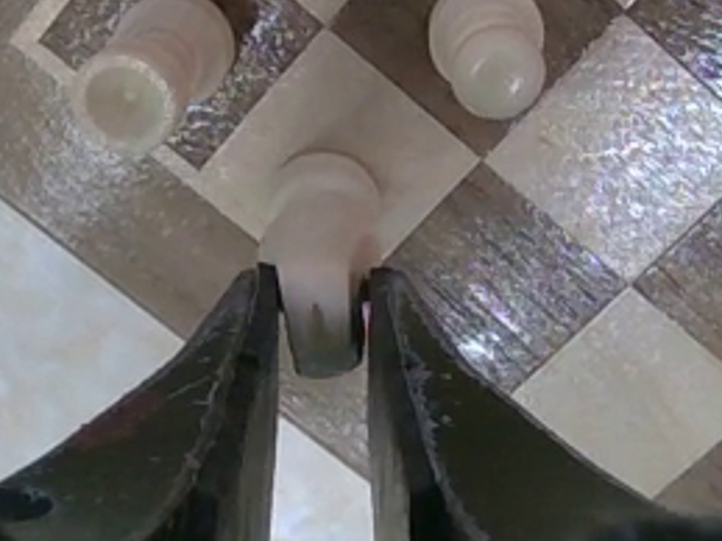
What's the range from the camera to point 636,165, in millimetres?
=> 162 mm
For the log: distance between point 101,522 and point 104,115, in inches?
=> 2.8 in
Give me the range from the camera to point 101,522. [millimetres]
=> 70 mm
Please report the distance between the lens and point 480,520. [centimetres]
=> 7.2 cm
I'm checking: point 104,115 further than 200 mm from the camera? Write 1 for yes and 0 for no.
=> 0
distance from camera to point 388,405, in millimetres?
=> 103 mm
